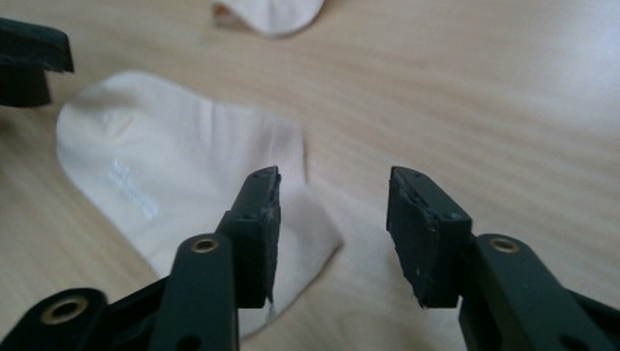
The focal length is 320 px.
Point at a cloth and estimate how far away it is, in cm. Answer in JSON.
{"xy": [163, 149], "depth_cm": 16.7}
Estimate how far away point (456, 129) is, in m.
0.14
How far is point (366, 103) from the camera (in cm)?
15.3
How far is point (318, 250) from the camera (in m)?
0.12
